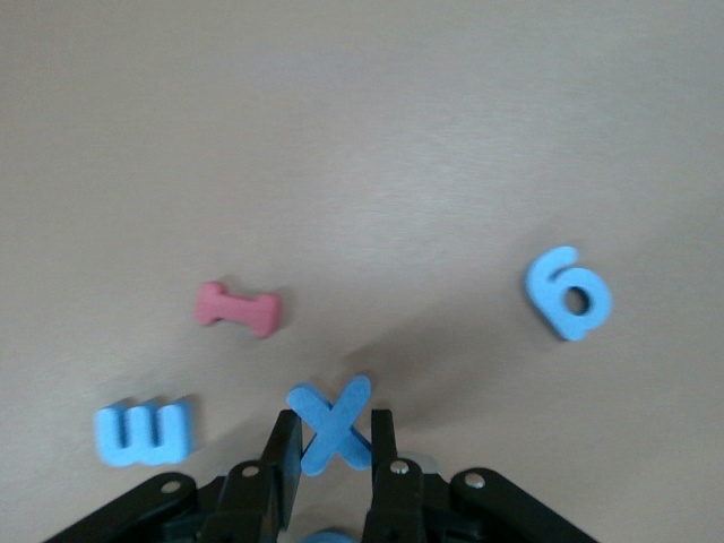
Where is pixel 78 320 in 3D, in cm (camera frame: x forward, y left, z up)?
(18.1, 11.9, -2.0)

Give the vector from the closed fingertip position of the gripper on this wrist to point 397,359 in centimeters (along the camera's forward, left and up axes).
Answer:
(0.9, -2.4, 2.6)

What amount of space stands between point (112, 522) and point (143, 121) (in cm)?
14.8

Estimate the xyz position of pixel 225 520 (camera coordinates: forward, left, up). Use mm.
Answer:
(90, 29, -51)

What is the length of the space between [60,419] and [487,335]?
0.180 m

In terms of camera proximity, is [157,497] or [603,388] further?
[603,388]

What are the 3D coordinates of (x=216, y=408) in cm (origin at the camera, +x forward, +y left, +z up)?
(17.8, 6.0, -5.5)

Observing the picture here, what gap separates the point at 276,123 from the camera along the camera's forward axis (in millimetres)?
175

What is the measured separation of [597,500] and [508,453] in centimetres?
3.9

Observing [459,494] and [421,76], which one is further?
[421,76]

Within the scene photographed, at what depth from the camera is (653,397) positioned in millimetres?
167

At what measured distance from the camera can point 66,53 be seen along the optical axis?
181 millimetres

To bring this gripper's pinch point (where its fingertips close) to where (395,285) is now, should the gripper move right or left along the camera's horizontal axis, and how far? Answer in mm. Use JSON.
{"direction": "right", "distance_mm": 23}

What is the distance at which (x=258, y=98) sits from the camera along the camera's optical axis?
0.176m

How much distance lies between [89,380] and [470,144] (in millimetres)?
183

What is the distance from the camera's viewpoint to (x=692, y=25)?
164 mm

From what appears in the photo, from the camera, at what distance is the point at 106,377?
0.181 meters

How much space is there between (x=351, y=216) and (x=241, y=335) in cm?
6.5

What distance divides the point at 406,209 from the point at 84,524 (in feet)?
0.446

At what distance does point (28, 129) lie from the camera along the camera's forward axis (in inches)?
7.16

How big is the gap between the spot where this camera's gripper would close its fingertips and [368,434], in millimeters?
17

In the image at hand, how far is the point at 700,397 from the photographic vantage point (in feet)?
0.543

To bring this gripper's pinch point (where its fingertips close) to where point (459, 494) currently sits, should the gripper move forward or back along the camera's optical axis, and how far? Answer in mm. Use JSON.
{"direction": "back", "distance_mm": 59}

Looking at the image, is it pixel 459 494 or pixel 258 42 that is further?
pixel 258 42

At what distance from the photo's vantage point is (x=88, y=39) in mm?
180
